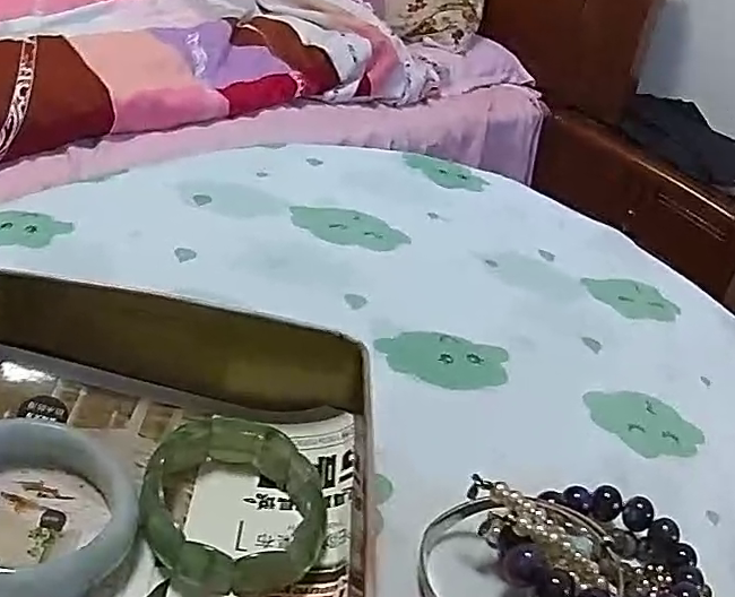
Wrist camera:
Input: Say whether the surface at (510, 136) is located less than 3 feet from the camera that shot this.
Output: no
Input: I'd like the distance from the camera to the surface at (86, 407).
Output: It's 0.8 feet away.
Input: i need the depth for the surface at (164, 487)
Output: Approximately 0.7 feet.
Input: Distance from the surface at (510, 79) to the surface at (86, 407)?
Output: Around 5.0 feet, point to point.
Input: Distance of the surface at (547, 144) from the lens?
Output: The depth is 5.1 feet.
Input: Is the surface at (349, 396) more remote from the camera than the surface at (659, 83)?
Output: no
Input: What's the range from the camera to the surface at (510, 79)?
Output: Its depth is about 5.2 feet.
